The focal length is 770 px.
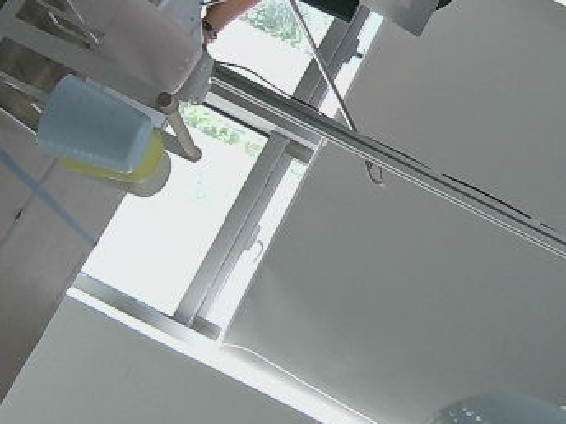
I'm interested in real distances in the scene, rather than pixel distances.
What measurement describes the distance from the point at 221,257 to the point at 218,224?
135 mm

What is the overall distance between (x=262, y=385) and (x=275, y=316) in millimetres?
231

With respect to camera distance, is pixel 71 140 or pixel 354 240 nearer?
pixel 71 140

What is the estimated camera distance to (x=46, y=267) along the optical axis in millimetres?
1193

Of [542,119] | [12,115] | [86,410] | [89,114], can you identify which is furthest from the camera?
[542,119]

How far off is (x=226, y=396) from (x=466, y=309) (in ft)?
2.769

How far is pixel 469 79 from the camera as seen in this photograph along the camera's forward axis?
2747mm

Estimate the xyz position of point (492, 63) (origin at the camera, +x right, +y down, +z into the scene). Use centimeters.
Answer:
(77.2, -54.9, 275.5)

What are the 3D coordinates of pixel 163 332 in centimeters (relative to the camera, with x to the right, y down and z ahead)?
(-39.3, 40.0, 259.2)

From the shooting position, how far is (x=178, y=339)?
2.571m

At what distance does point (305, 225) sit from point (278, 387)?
0.541 meters

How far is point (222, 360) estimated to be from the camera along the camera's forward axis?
8.304ft

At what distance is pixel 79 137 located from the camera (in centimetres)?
69.4

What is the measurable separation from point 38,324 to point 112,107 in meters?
0.703

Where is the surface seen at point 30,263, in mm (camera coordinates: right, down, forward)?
(-354, 73, 1113)

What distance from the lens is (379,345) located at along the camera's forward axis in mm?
2549

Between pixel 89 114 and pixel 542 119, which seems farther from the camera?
pixel 542 119

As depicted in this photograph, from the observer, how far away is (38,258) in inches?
44.69

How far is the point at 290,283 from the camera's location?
2595mm

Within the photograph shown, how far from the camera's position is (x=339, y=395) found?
2.525 m

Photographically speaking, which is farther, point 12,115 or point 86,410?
point 86,410

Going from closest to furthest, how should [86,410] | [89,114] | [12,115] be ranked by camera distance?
[89,114] → [12,115] → [86,410]

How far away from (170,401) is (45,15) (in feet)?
6.157
